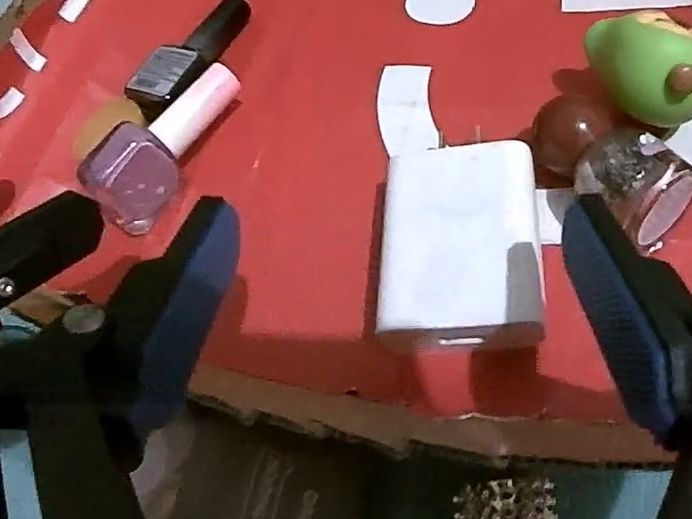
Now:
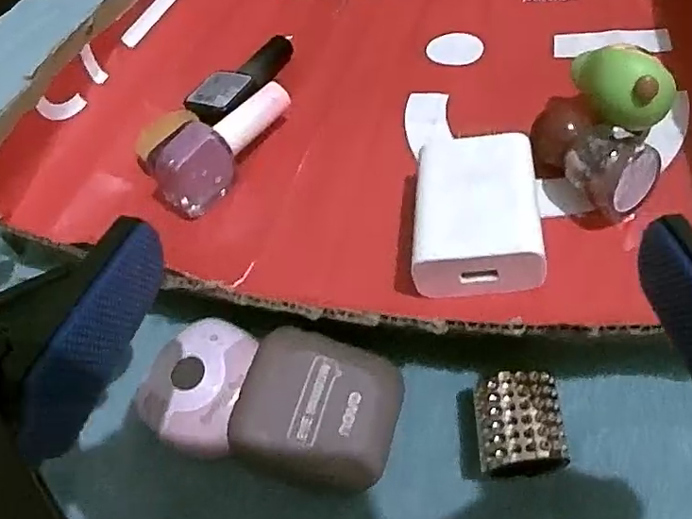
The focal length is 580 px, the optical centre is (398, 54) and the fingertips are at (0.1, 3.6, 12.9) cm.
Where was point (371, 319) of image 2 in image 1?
[315, 431]
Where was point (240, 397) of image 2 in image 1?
[176, 498]
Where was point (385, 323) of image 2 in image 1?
[333, 436]
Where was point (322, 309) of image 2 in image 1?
[259, 407]
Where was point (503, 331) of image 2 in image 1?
[482, 461]
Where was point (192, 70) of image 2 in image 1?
[137, 43]
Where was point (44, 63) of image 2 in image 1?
out of view
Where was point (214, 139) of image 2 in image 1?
[150, 144]
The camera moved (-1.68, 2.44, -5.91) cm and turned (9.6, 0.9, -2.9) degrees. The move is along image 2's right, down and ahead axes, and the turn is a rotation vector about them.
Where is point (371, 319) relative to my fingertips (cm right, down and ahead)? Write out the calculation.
In image 1: (315, 431)
Lens distortion: too large to triangulate
Depth by eye ~ 15.1 cm
Right of the camera ~ -0.8 cm
Down from the camera ~ 7.4 cm
From the fingertips = (right, down, depth) - fingertips = (-0.8, 7.4, 15.1) - (0.1, 3.6, 12.9) = (-0.9, 3.8, 2.2) cm
Would the fingertips close on that exact spot? no
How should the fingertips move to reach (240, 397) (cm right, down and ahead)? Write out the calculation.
In image 1: (176, 498)
Lens distortion: too large to triangulate
Depth by eye ~ 14.5 cm
Right of the camera ~ -4.7 cm
Down from the camera ~ 10.1 cm
From the fingertips = (right, down, depth) - fingertips = (-4.7, 10.1, 14.5) - (0.1, 3.6, 12.9) = (-4.8, 6.5, 1.6) cm
Would the fingertips close on that exact spot? no
